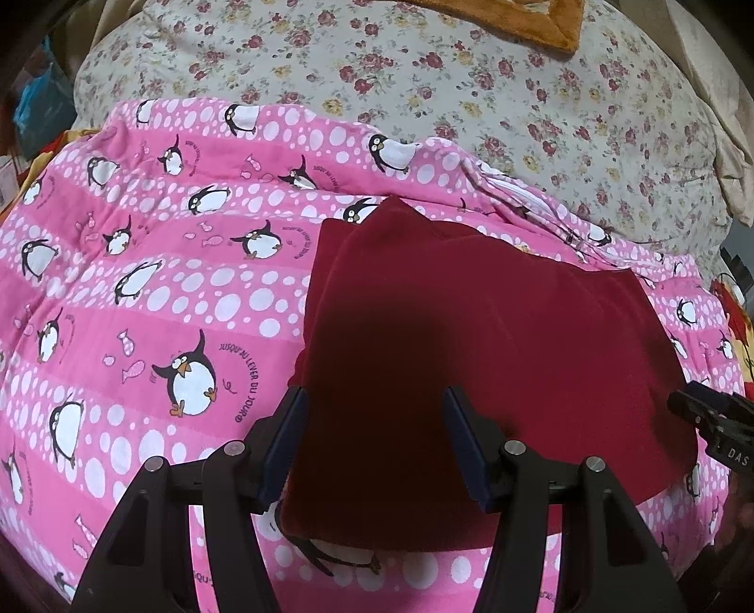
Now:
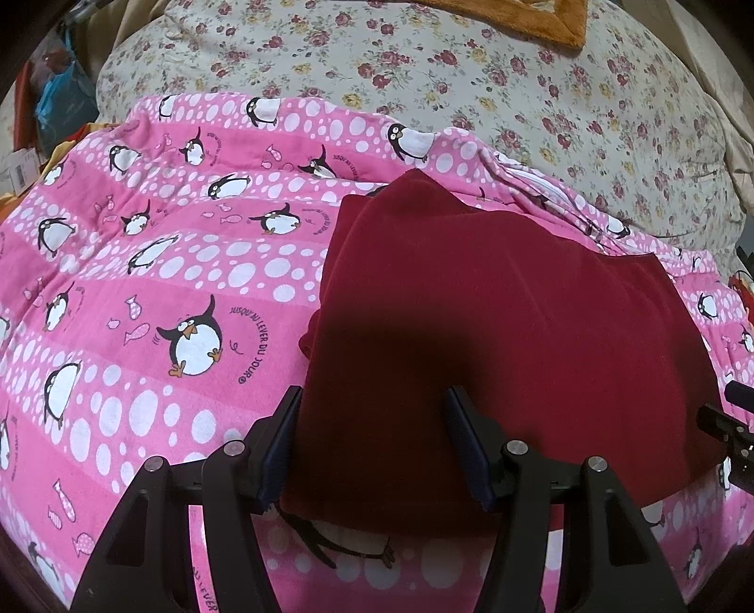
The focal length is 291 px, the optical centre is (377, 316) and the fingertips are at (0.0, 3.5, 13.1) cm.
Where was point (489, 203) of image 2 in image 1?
[470, 215]
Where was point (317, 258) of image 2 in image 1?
[299, 287]
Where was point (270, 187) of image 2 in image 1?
[250, 200]
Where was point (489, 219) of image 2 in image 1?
[464, 245]
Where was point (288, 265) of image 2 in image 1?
[272, 296]
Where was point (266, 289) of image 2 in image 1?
[252, 324]
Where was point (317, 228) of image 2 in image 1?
[298, 251]
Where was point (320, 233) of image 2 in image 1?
[301, 257]
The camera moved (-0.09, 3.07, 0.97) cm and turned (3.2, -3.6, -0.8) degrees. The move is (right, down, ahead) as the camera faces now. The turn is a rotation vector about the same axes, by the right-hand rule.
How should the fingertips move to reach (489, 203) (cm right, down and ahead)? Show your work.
In image 1: (470, 215)
Lens distortion: too large to triangulate
Depth ≈ 29.6 cm
Right of the camera ≈ 12.9 cm
Down from the camera ≈ -12.8 cm
Offset = (right, down, depth) − fingertips = (12.9, -12.8, 29.6) − (0.0, 3.5, 13.1) = (12.9, -16.3, 16.5) cm
Would the fingertips close on that exact spot? no
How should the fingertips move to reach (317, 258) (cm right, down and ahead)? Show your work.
In image 1: (299, 287)
Lens distortion: small
Without the rotation = (299, 287) rotated by (-3.2, 3.6, 0.8) degrees = (319, 303)
Disparity in y = 303 − 258 = 45 px
Pixels from centre = 303 − 316 = -13 px
Depth = (focal length × move down − pixels from centre × move ahead) ÷ disparity = (291 × 3.07 − (-13) × 0.97) ÷ 45 = (893.37 − (-12.61)) ÷ 45 = 905.98 ÷ 45 = 20.1 cm
Right of the camera ≈ -4.3 cm
Down from the camera ≈ -4.1 cm
Offset = (right, down, depth) − fingertips = (-4.3, -4.1, 20.1) − (0.0, 3.5, 13.1) = (-4.3, -7.6, 7.0) cm
Would the fingertips close on that exact spot? no
